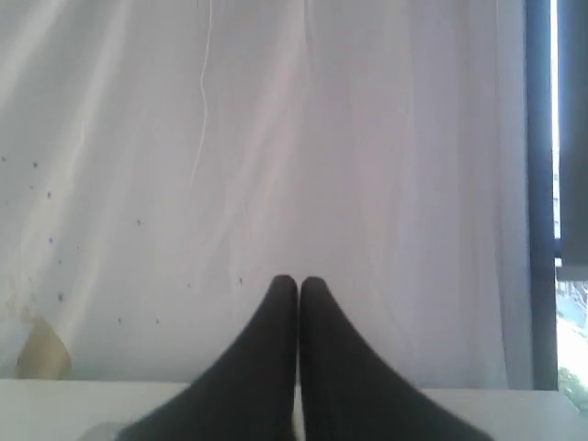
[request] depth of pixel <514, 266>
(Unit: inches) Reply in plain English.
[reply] From the lens, pixel <514, 266> is about 28.7 in away.
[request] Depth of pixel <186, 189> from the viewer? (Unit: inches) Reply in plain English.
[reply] Relative to the camera, pixel <186, 189> sits at a depth of 30.8 in.
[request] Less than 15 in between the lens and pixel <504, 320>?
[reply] No
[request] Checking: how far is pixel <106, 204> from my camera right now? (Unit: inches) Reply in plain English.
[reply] By my estimate, pixel <106, 204> is 31.7 in from the camera.
